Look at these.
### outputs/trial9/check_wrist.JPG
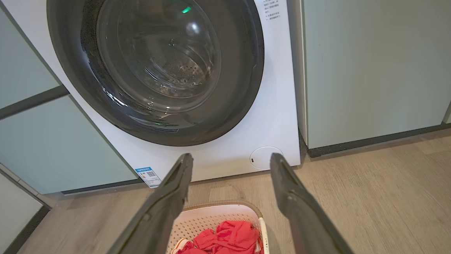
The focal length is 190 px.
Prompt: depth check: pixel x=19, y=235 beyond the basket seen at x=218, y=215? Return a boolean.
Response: true

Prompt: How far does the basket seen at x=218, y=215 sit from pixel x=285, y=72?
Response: About 41.1 cm, straight-line.

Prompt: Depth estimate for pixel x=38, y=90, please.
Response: Approximately 54.2 cm.

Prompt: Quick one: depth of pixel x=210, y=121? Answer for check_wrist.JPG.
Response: About 53.0 cm from the camera.

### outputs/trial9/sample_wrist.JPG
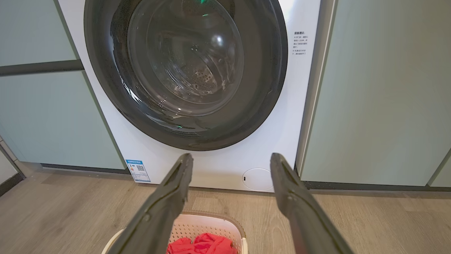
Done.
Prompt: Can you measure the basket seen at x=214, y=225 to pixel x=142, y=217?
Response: The distance is about 47.7 cm.

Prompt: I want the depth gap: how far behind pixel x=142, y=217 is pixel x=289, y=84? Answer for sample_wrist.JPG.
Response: 40.6 cm farther.

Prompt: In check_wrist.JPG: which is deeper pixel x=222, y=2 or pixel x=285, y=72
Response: Pixel x=285, y=72 is the more distant one.

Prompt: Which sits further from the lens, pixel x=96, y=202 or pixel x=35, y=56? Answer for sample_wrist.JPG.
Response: Pixel x=96, y=202, I'd say.

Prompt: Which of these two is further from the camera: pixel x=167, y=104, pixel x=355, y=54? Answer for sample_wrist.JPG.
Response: Pixel x=167, y=104 is the more distant one.

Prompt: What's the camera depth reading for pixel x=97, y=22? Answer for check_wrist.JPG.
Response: About 42.3 cm.

